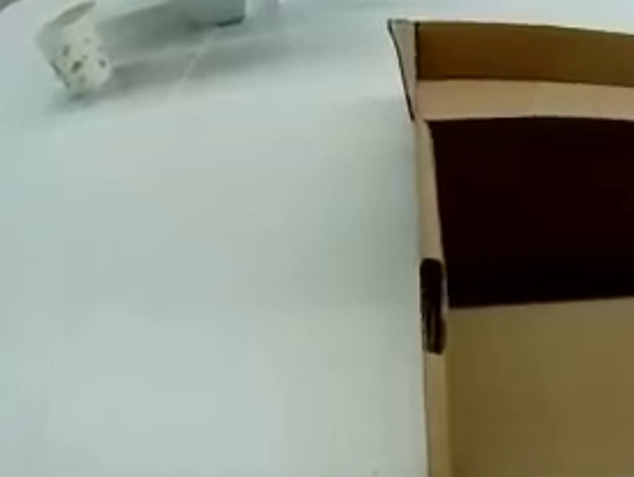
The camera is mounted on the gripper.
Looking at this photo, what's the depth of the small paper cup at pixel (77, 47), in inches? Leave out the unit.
16.1
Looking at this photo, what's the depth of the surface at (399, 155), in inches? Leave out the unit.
11.5
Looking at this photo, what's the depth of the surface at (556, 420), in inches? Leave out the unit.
6.7
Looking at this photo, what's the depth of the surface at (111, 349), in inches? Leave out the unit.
9.8
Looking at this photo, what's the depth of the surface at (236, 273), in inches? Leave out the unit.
10.2
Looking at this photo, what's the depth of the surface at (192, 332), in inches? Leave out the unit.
9.5
